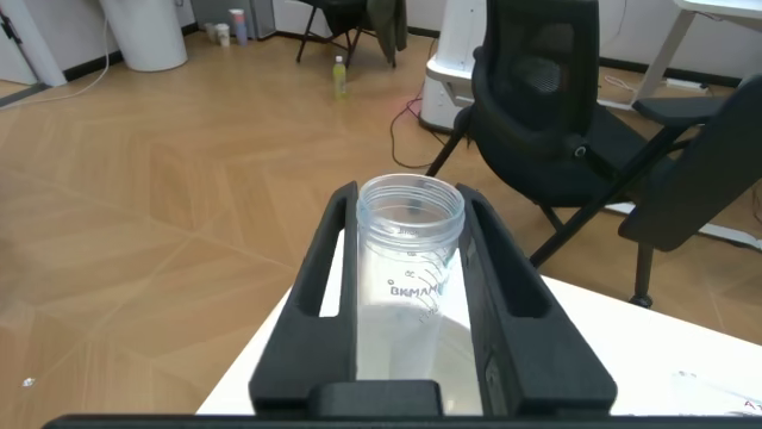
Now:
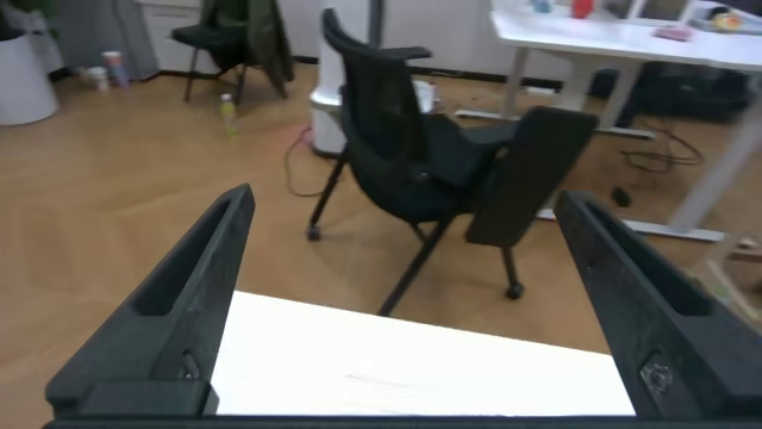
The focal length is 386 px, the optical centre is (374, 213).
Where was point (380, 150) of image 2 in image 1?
[522, 119]
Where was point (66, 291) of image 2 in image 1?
[181, 225]
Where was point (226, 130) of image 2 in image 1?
[334, 93]
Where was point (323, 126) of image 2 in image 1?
[434, 97]
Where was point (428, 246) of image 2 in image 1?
[562, 234]
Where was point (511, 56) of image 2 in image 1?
[653, 40]
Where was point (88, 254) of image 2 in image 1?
[202, 194]
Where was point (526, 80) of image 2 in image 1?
[669, 70]
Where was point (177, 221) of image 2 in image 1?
[283, 175]
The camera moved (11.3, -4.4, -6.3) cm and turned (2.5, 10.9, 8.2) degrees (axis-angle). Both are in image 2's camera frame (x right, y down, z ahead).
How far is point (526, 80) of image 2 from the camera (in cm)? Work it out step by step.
Same point in image 1: (669, 70)
Lens distortion: small
With the camera's turn undone = (669, 70) rotated by (-2.5, -10.9, -8.2) degrees = (545, 72)
Parallax in x = 545 − 526 = 19 px
Pixels from centre = 545 − 374 = 171 px
Depth = (focal length × move right − pixels from centre × move ahead) ÷ parallax = (386 × 11.3 − 171 × (-6.3)) ÷ 19 = (4361.8 − (-1077.3)) ÷ 19 = 5439.1 ÷ 19 = 286.3 cm
